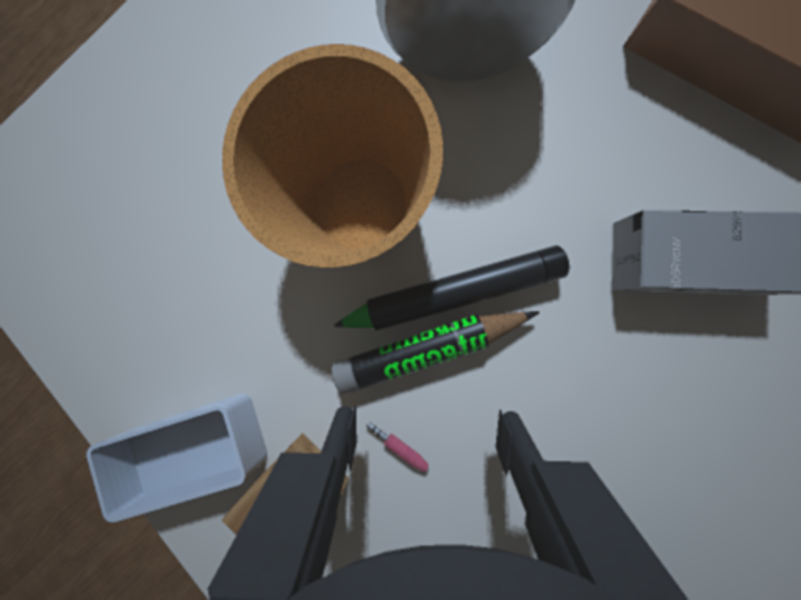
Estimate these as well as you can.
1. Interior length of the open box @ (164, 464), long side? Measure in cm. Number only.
7.8
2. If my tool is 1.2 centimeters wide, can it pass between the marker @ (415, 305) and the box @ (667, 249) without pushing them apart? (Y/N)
Y
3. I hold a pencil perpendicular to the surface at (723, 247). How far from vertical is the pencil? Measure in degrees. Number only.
0
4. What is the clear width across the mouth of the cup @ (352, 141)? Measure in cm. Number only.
7.8
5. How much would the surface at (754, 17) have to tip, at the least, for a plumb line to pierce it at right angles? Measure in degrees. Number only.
0
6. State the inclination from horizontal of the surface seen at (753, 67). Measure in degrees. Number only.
90
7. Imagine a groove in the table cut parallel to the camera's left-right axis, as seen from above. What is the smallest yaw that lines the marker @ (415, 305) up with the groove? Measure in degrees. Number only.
16
